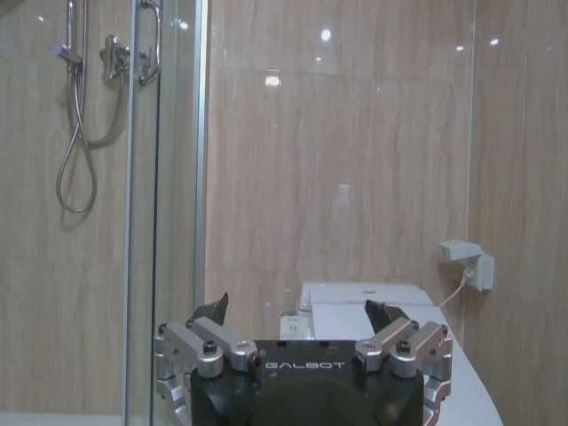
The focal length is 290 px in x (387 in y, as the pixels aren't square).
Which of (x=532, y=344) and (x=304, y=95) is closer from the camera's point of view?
(x=532, y=344)

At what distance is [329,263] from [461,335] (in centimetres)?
56.0

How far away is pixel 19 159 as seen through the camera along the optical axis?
43.12 inches

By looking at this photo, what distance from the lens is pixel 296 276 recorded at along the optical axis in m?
1.135

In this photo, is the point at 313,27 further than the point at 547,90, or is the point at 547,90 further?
the point at 313,27

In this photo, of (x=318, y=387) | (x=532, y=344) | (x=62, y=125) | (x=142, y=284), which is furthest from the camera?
(x=62, y=125)

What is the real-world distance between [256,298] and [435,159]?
82.5 centimetres

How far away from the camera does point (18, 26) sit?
1.106 m

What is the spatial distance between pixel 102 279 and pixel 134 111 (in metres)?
0.657

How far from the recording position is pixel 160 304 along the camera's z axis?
32.36 inches

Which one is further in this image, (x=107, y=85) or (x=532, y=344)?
(x=107, y=85)

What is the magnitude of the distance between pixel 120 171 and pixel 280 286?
69.2cm

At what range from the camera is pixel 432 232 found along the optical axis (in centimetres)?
114.9

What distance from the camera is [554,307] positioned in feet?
2.599

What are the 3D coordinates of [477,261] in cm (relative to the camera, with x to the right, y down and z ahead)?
(67.9, 10.7, 102.2)

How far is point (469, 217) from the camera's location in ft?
3.752

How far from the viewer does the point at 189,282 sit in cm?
108.8

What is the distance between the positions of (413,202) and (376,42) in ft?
1.654

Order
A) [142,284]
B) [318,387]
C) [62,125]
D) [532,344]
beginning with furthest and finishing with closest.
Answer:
[62,125]
[532,344]
[142,284]
[318,387]

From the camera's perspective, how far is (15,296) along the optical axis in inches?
42.67

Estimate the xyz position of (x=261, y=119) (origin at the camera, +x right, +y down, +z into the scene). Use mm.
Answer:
(-101, -303, 1147)

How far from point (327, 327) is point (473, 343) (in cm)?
71.6

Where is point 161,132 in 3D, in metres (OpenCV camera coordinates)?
(-0.332, -0.176, 0.762)
